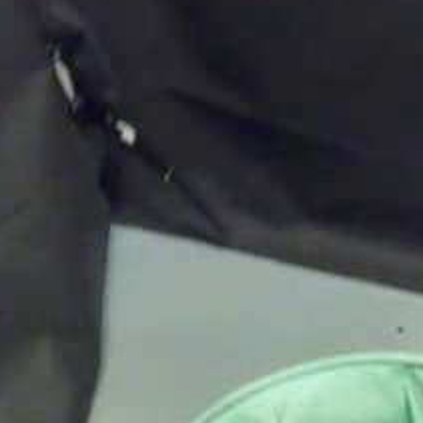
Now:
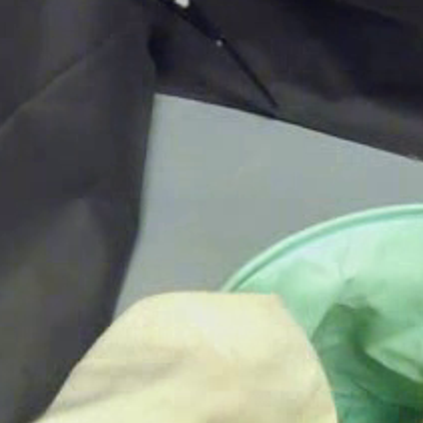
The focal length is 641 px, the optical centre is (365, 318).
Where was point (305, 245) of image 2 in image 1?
[245, 401]
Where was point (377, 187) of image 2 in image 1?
[329, 315]
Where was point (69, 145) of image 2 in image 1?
[27, 283]
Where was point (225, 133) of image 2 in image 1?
[179, 268]
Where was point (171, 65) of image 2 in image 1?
[123, 198]
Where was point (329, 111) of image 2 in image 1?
[279, 237]
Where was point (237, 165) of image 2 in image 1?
[192, 299]
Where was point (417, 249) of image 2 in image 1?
[352, 397]
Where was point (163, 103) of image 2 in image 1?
[118, 237]
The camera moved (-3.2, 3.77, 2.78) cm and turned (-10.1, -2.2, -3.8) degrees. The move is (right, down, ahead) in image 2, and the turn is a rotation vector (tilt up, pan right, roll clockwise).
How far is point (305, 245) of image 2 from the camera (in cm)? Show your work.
In image 1: (245, 401)
Lens distortion: too large to triangulate
Depth: about 45.5 cm
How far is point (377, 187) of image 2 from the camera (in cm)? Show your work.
In image 1: (329, 315)
Lens distortion: too large to triangulate
Depth: about 104.7 cm
